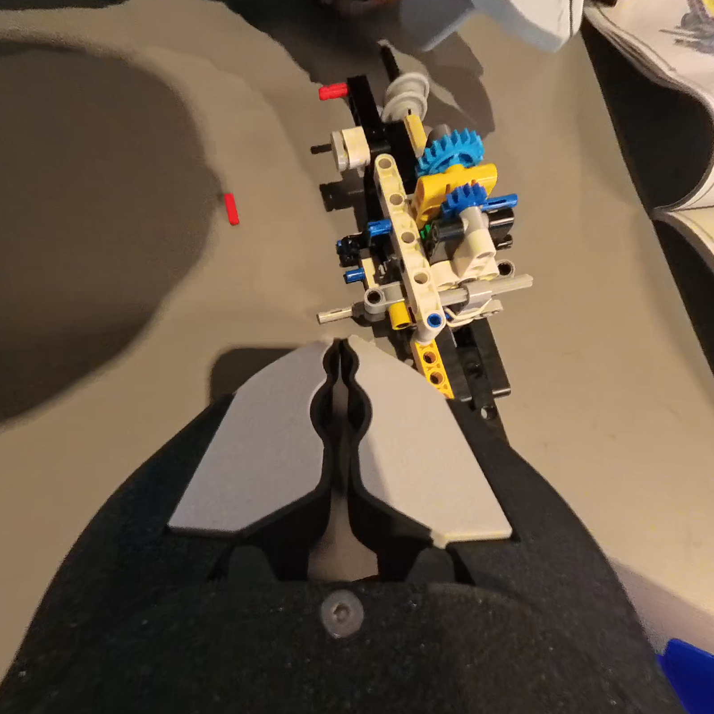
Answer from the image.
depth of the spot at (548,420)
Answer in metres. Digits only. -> 0.154
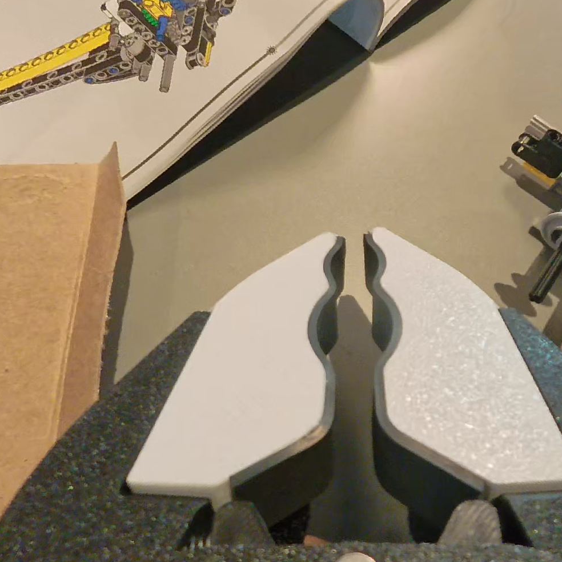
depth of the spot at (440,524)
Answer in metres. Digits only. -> 0.071
